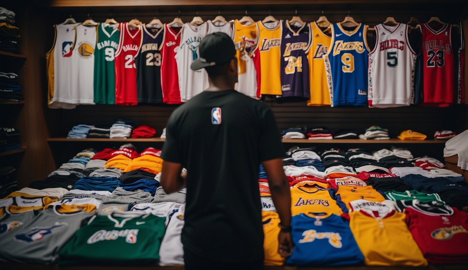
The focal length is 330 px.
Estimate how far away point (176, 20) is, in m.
4.035
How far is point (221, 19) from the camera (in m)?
3.963
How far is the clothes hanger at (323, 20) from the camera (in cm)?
392.4
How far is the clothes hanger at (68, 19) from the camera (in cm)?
411.9
